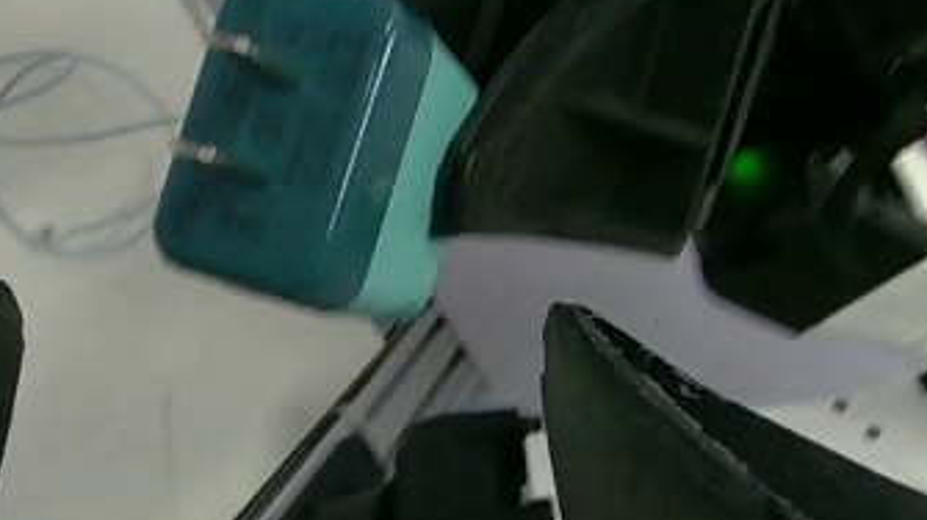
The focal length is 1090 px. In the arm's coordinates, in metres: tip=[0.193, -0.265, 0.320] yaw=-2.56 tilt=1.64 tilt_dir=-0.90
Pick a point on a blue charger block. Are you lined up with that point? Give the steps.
Blue charger block: pixel (330, 109)
Where the gripper would land if it went straight down: (279, 321)
Gap right in the picture: about -0.017 m (measured parallel to the ground, though from here the point appears right of the landing spot)
Gap up in the picture: about 0.011 m
Picture right, in the arm's axes = (cos(yaw), sin(yaw)) = (cos(-2.56), sin(-2.56)) = (-0.836, -0.549)
Picture up, in the arm's axes = (-sin(yaw), cos(yaw)) = (0.549, -0.836)
Move = gap right * picture right + gap up * picture up = -0.017 * (-0.836, -0.549) + 0.011 * (0.549, -0.836) = (0.020, 0.000) m
Goal = tip + move = (0.193, -0.265) + (0.020, 0.000) = (0.213, -0.265) m
Length of the move = sqrt(0.020^2 + 0.000^2) = 0.02000 m
Lined up (within 0.02 m)? 0.02000 >= 0.02, so no
